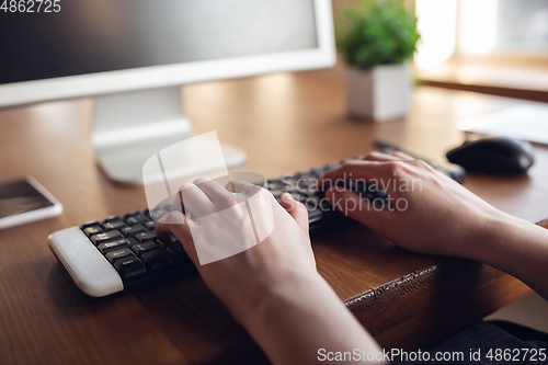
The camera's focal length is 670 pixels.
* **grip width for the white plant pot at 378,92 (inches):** 3.2
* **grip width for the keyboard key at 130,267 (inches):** 1.0
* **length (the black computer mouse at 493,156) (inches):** 3.7
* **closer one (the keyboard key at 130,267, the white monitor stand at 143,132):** keyboard key
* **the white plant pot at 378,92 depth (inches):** 39.1
